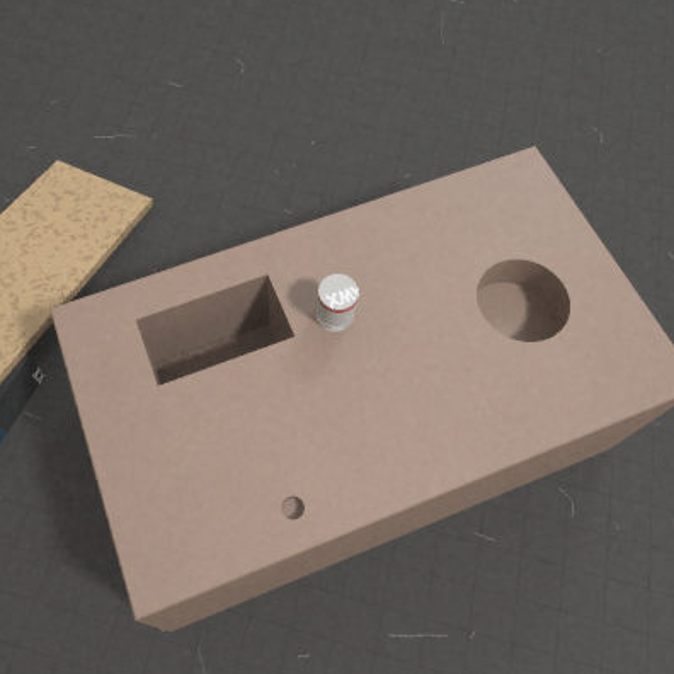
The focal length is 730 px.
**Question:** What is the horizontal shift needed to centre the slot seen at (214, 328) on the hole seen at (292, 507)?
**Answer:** 60 millimeters

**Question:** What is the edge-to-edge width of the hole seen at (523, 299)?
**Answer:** 30 millimeters

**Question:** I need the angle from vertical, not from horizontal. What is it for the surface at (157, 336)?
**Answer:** 0 deg

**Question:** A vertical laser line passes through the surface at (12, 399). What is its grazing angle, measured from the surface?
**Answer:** 1 deg

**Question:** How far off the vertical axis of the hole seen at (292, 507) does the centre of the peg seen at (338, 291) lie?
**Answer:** 62 millimeters

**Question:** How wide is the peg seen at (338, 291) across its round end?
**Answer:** 12 millimeters

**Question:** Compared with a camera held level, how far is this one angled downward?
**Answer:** 66 deg

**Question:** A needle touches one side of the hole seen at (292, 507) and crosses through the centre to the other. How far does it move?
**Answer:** 7 millimeters

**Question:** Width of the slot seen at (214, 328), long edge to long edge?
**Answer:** 24 millimeters

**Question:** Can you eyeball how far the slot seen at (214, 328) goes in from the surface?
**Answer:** 39 millimeters

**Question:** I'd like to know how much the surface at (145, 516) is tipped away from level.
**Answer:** 0 deg

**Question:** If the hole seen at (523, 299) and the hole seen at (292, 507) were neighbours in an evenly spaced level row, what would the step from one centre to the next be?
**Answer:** 99 millimeters

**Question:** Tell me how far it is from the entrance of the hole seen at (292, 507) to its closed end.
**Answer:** 4 millimeters

